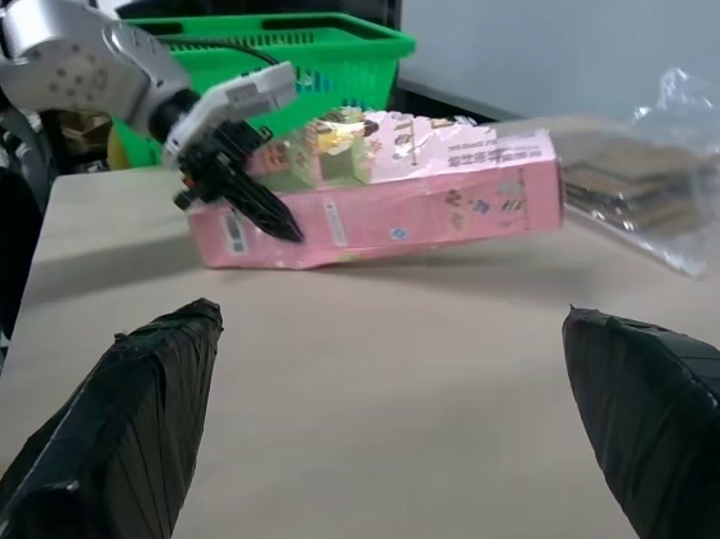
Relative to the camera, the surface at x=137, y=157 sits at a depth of 598 mm.
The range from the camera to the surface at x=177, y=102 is 369 mm.
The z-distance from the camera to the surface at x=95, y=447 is 57 mm.
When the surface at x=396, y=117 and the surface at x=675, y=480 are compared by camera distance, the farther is the surface at x=396, y=117.
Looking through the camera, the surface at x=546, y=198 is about 340 mm away.
